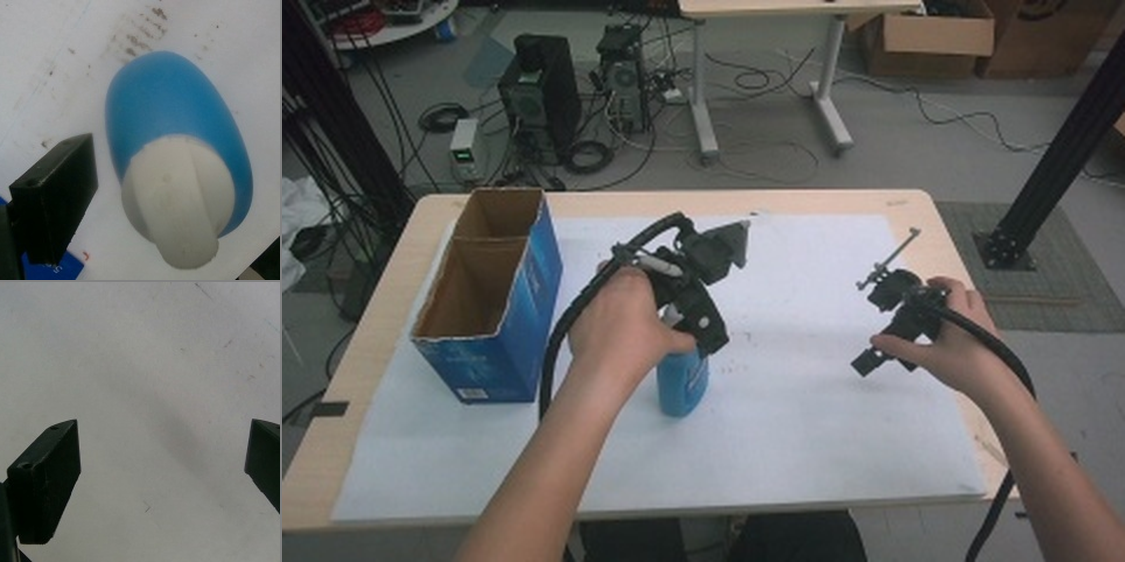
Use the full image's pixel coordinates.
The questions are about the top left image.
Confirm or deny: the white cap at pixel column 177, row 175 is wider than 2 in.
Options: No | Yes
No
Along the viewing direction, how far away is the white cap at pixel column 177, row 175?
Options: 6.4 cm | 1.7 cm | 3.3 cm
6.4 cm
